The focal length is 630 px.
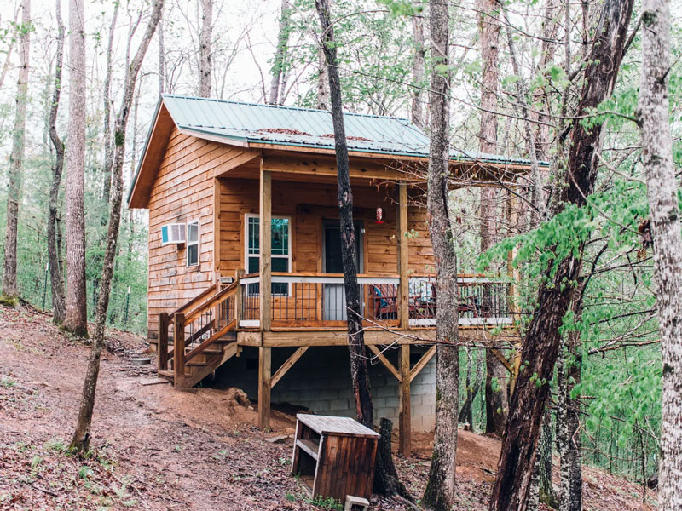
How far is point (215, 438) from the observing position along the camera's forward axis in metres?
9.77

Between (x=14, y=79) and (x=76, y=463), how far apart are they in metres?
27.6

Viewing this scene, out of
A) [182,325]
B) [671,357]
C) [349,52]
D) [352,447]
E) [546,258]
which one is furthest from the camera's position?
[349,52]

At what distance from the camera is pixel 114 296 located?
28.0 m

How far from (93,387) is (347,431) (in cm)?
308

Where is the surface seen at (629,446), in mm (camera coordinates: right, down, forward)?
(13219, 8767, 28781)

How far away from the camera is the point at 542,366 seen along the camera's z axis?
21.5 ft

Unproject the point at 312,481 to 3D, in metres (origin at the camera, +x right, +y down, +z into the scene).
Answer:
(-0.38, 3.05, 8.47)

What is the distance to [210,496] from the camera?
7543 millimetres

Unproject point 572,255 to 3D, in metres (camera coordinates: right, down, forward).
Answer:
(2.33, 0.00, 6.34)

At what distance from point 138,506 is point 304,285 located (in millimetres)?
7396

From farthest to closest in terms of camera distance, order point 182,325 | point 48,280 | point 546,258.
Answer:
point 48,280
point 182,325
point 546,258

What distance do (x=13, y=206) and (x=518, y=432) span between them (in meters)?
17.1

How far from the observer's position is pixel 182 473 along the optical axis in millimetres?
8000

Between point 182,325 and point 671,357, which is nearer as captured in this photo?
point 671,357

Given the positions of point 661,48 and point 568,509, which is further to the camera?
point 568,509

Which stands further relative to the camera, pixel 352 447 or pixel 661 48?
pixel 352 447

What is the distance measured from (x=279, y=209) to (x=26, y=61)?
1123 centimetres

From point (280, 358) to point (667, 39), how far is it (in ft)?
32.7

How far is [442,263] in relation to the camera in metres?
9.05

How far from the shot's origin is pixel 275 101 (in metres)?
27.1

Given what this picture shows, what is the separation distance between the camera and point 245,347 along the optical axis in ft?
41.3

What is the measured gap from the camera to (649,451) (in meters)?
23.2
